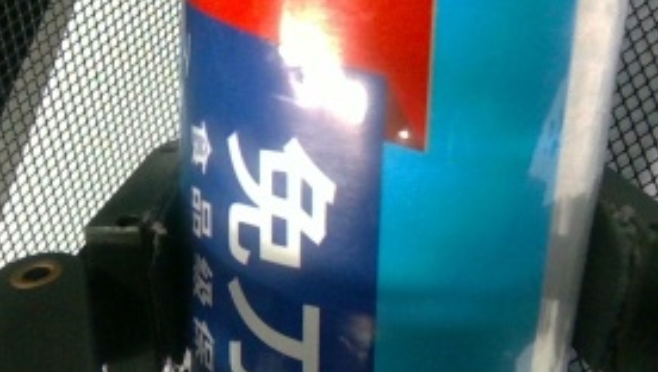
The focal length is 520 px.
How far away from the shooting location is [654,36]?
14.6cm

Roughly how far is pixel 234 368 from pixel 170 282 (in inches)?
0.62

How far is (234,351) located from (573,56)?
5.2cm

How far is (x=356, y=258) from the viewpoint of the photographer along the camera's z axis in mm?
57

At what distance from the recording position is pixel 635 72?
0.148 metres

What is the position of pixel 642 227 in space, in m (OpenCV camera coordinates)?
(0.043, 0.006, 0.073)

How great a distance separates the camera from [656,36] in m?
0.146

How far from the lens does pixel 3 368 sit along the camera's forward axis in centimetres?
5.1

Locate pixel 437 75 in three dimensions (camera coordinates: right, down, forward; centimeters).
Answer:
(1.1, -1.1, 5.0)

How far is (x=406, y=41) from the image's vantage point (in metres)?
0.049

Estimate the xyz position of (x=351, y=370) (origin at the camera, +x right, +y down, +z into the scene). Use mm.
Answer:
(3, 21, 61)

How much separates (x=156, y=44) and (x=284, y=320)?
182 mm

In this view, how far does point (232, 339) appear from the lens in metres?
0.067

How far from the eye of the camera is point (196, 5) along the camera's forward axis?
5.9cm

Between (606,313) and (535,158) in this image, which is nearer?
(535,158)

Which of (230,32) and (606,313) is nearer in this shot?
(230,32)

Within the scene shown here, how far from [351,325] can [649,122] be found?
12.7 cm

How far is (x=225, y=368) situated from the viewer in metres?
0.069

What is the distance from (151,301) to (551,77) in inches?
2.28
